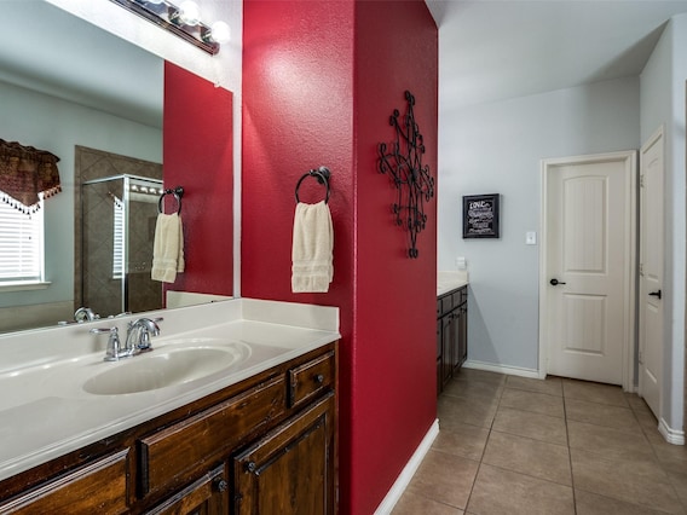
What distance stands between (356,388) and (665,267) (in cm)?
233

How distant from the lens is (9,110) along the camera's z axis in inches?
39.3

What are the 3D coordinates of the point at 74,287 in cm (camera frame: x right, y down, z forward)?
(-87, 9, 116)

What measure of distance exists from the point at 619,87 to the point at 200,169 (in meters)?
3.52

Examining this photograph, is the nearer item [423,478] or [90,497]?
[90,497]

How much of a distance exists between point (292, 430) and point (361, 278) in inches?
24.4

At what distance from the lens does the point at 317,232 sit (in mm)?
1411

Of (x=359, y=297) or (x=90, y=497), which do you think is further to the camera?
(x=359, y=297)

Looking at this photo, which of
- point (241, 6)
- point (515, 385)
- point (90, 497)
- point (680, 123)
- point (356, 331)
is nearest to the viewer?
point (90, 497)

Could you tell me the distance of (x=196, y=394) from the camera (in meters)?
0.85

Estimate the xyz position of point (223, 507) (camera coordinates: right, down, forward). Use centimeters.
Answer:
(-31, 64, 93)

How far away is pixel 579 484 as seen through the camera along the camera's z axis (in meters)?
1.98

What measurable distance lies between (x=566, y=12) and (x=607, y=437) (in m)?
2.71

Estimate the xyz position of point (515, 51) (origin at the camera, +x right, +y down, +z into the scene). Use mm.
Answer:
(1262, -1518, 2780)

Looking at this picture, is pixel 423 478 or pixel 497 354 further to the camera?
pixel 497 354

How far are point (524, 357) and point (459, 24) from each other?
2870 mm

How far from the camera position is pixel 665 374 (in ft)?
8.16

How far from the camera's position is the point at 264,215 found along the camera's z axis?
1.67 m

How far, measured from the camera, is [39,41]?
1088 mm

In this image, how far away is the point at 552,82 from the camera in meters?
3.28

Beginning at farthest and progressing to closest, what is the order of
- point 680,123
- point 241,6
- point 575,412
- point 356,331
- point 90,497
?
1. point 575,412
2. point 680,123
3. point 241,6
4. point 356,331
5. point 90,497

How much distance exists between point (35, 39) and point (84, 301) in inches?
32.0

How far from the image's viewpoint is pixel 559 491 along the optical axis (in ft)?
6.31
